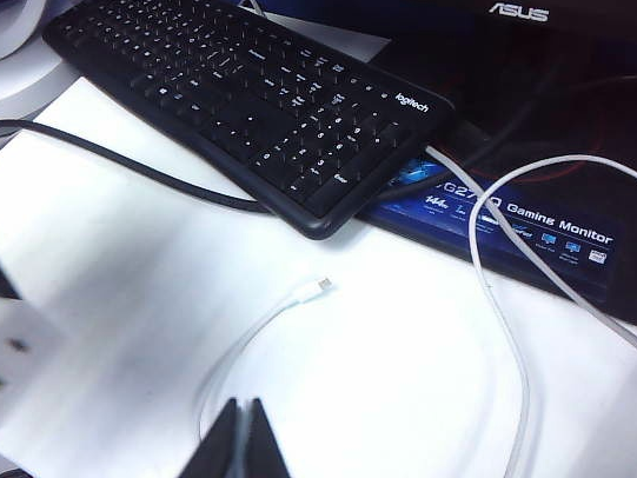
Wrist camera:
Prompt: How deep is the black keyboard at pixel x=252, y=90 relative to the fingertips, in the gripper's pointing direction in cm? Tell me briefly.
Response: About 36.7 cm along the axis.

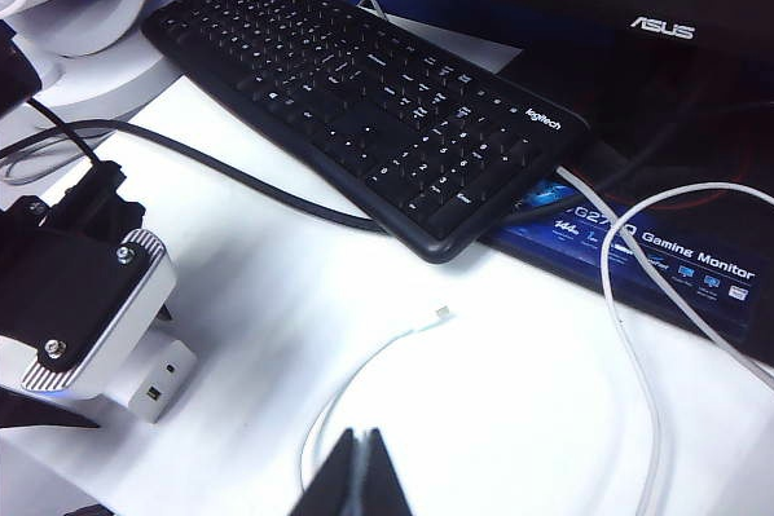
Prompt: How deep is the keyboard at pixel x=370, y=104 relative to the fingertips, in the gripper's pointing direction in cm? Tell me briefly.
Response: About 36.1 cm along the axis.

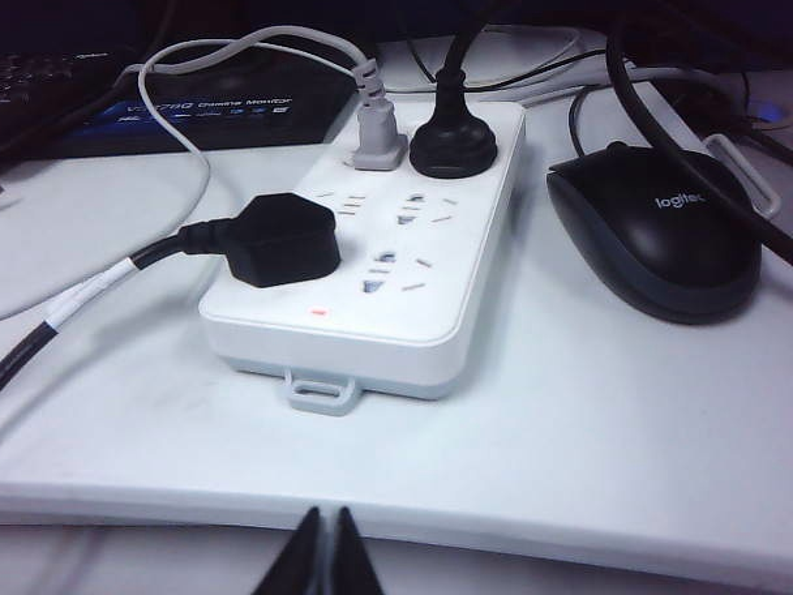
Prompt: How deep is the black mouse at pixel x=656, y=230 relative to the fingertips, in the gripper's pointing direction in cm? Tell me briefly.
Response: About 12.9 cm along the axis.

